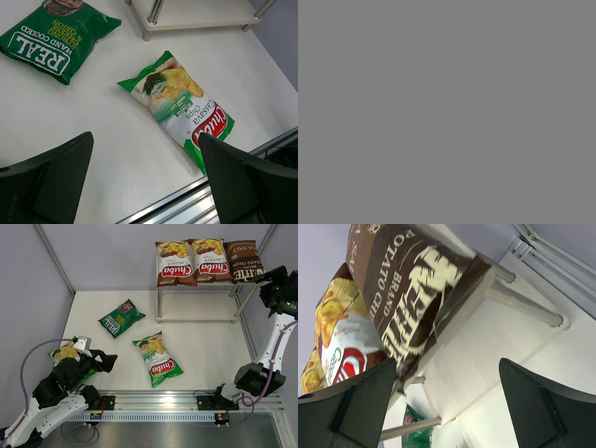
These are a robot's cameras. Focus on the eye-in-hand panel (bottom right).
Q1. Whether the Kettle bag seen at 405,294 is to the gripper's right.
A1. No.

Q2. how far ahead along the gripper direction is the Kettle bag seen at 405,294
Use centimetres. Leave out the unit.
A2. 6.7

